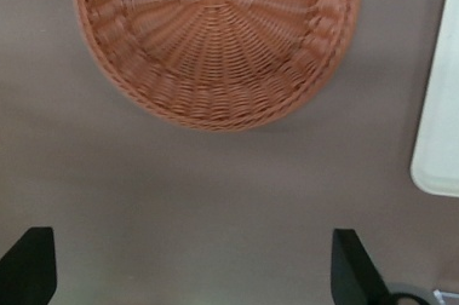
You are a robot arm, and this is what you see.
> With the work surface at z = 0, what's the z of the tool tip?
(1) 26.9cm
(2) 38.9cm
(2)
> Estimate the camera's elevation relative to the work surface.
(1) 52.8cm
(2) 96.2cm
(1)
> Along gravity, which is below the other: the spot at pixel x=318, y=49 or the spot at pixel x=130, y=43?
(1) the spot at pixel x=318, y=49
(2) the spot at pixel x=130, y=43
(2)
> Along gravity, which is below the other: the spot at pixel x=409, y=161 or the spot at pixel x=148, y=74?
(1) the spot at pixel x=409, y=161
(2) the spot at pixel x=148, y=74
(1)
